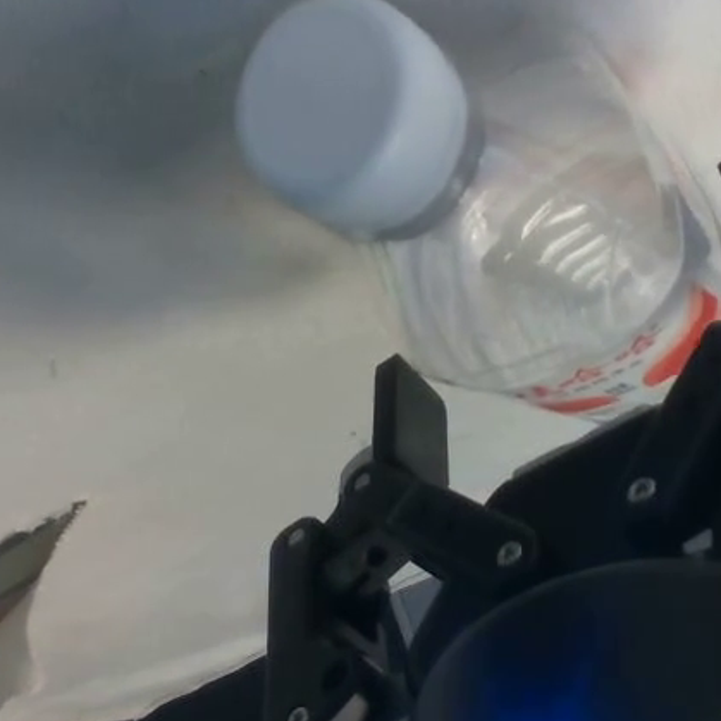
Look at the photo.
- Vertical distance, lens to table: 12.2 cm
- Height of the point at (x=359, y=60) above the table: 3.2 cm
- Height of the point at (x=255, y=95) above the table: 2.7 cm
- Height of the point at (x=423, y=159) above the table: 4.4 cm
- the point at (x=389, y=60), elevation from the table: 3.4 cm
